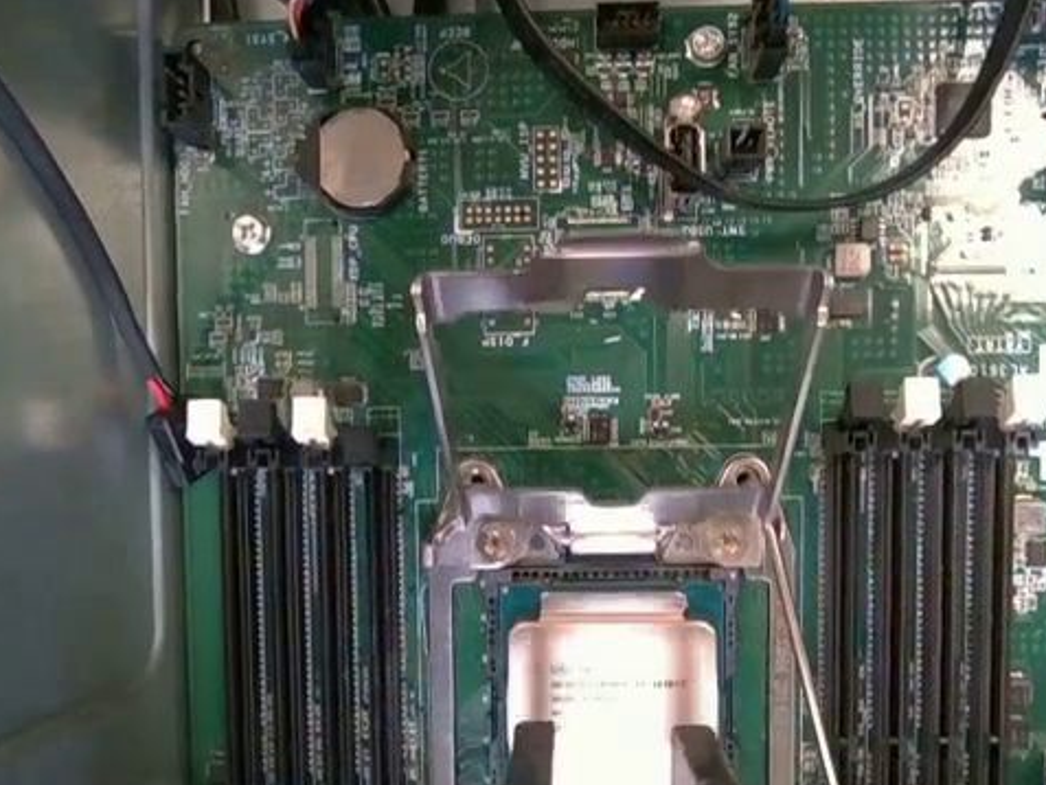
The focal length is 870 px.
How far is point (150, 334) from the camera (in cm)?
17.7
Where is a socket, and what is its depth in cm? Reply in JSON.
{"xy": [465, 636], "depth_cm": 18.2}
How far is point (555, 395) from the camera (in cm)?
18.1
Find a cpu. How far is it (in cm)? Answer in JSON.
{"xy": [604, 683], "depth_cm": 17.5}
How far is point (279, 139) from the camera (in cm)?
18.1
